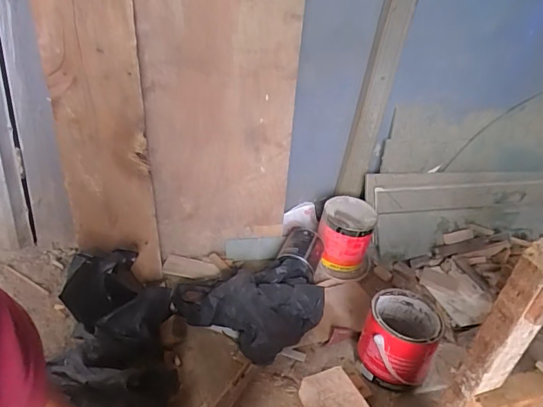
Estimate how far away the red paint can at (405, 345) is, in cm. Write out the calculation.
Endpoints: (415, 292), (383, 387)
Actual size: about 21.5 cm
Size in the image = sqrt((415 - 383)^2 + (387 - 292)^2) = 100 px
Focal length: about 420 px
Depth = focal length * actual size / size in the image = 420 * 21.5 / 100 = 90.3 cm
